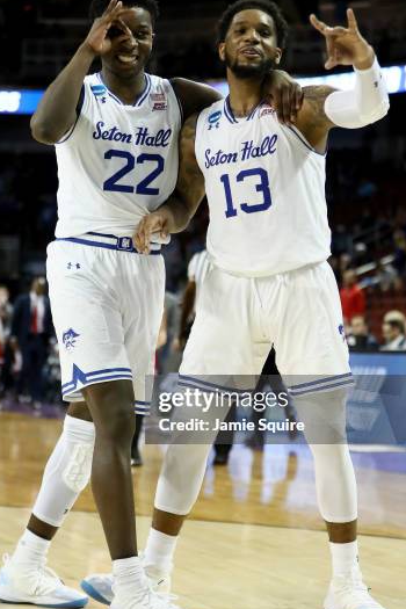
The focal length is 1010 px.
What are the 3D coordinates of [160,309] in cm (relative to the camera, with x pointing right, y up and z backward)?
(-16, -2, -395)

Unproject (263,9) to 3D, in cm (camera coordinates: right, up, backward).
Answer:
(23, 113, -387)

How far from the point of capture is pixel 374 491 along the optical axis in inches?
280

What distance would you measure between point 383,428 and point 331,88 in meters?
5.58

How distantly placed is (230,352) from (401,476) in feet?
14.8

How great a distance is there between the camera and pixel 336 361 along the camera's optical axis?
12.2 ft

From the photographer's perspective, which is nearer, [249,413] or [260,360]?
[260,360]

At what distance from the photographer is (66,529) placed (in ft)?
17.9

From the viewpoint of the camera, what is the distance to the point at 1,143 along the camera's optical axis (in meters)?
23.3

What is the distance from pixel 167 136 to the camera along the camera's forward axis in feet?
13.0

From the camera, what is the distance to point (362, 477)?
778cm

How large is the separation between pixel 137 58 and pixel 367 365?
19.6 feet

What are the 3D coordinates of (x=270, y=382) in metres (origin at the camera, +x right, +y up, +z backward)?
(0.57, -0.65, -8.46)

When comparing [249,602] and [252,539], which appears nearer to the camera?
[249,602]

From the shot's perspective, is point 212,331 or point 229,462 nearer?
point 212,331

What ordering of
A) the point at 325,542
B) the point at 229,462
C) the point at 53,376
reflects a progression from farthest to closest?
the point at 53,376 → the point at 229,462 → the point at 325,542

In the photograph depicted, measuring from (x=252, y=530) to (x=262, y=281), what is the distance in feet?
7.27

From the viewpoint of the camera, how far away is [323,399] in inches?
147

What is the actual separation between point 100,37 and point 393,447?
617cm

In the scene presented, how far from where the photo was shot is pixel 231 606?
12.7 ft

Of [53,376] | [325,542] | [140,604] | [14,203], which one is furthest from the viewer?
[14,203]

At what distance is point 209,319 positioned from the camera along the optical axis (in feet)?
12.5

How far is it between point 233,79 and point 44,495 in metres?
1.76
